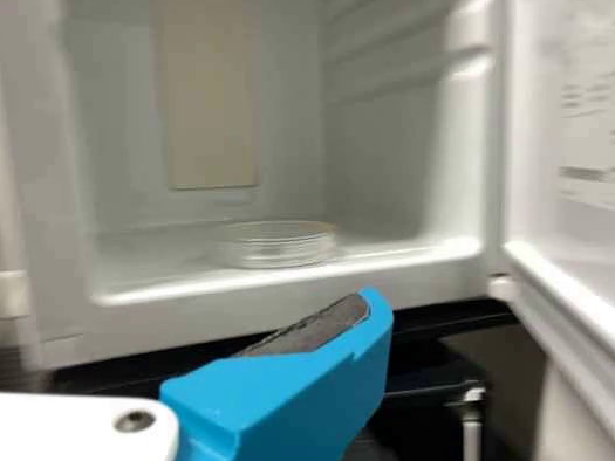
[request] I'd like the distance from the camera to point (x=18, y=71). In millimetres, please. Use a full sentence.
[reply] In this image, the depth of point (x=18, y=71) is roughly 261 mm.
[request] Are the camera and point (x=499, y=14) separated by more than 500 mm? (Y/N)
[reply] N
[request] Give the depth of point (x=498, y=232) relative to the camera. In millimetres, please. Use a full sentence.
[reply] Measured from the camera, point (x=498, y=232) is 370 mm away.
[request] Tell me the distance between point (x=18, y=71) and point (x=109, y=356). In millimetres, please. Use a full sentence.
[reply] As the crow flies, point (x=18, y=71) to point (x=109, y=356) is 155 mm.
